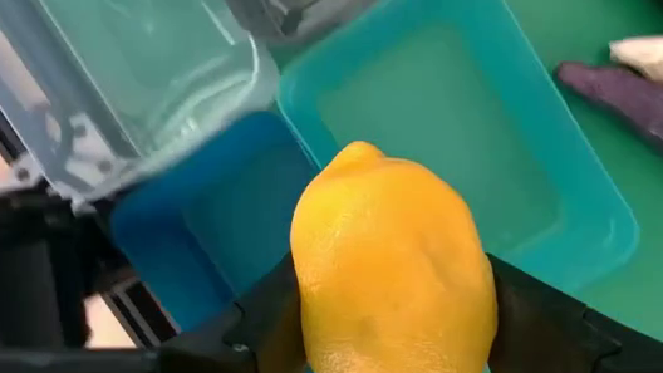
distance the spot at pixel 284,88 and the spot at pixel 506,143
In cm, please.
15.1

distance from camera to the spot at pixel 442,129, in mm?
275

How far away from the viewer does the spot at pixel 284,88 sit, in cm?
23.2

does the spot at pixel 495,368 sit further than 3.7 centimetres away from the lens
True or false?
true

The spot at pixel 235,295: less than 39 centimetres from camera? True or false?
true

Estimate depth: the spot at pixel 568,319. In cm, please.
6.7

